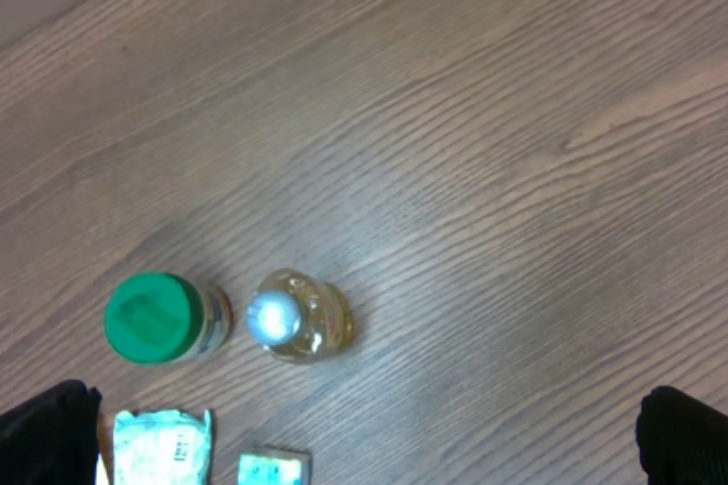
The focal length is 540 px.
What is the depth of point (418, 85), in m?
0.496
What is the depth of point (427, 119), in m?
0.489
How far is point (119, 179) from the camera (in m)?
0.502
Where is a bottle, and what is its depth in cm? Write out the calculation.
Pixel: (165, 322)
Endpoints: (105, 317), (229, 317)
Span in pixels = 229 − 105 = 124 px
Physical span ≈ 9.3 cm
Distance = focal length × physical span ÷ span in pixels = 540 × 9.3 ÷ 124 = 40.5 cm
